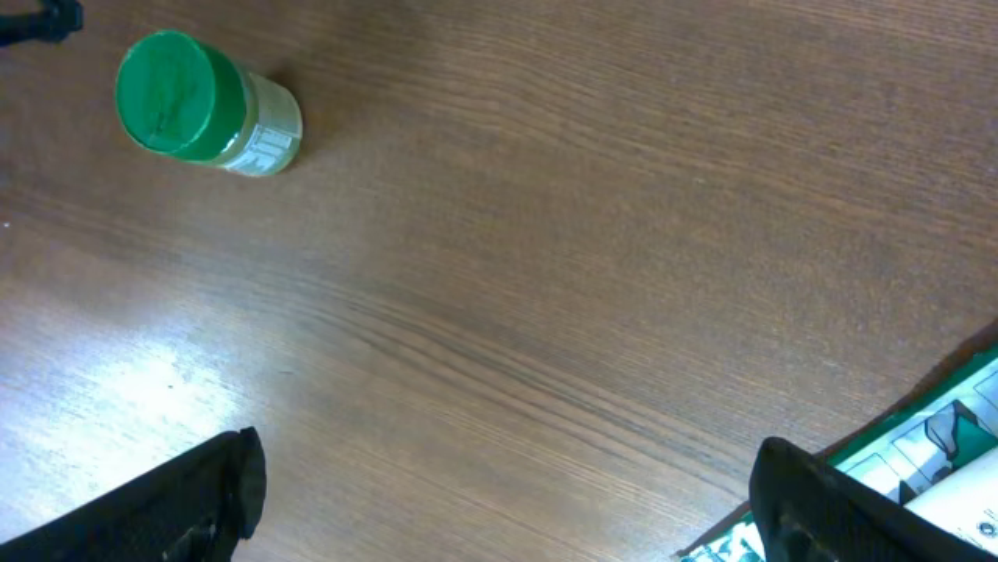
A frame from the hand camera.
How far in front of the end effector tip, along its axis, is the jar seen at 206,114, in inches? About 8.2 in
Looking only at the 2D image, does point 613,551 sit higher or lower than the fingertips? Lower
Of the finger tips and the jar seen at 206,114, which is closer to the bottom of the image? The finger tips
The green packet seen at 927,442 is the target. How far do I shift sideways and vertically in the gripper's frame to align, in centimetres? Right: 22.8 cm; down: 11.7 cm
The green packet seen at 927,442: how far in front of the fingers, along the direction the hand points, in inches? About 5.3 in
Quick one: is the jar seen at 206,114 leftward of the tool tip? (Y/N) Y
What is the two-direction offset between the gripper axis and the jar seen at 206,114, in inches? Left: 6.1 in; up: 1.6 in
